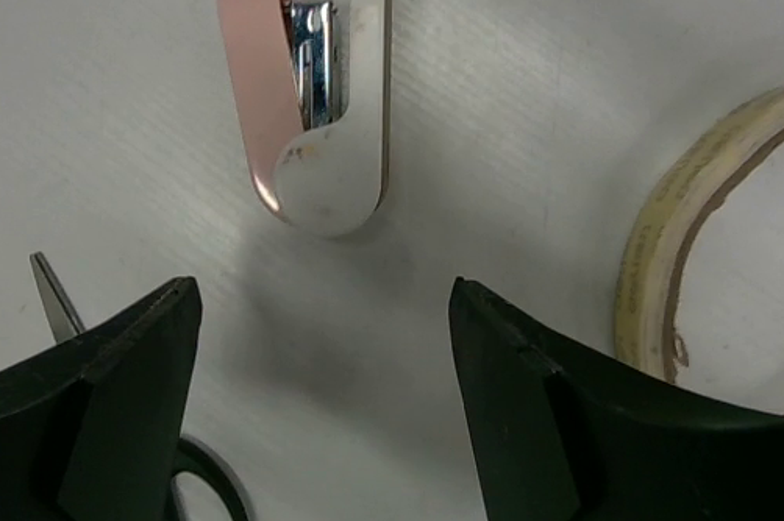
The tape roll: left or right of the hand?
right
